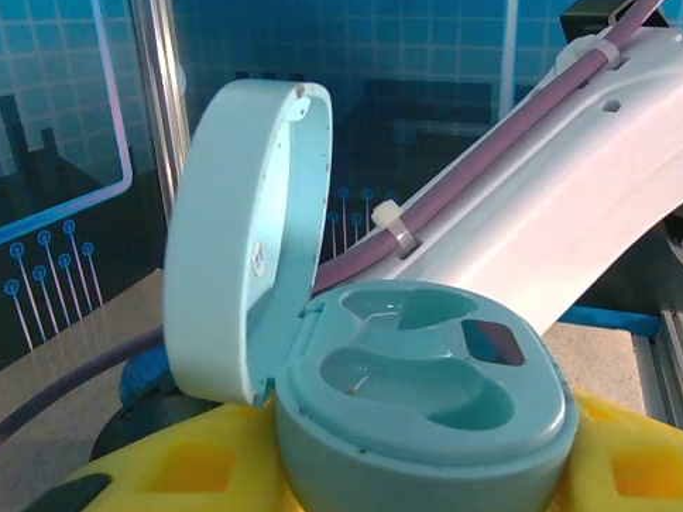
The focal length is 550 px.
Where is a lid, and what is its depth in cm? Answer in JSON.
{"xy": [249, 213], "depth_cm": 6.5}
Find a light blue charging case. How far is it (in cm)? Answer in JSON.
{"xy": [405, 437], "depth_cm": 6.3}
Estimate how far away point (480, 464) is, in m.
0.063
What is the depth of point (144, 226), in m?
0.822
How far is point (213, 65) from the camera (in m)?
0.787
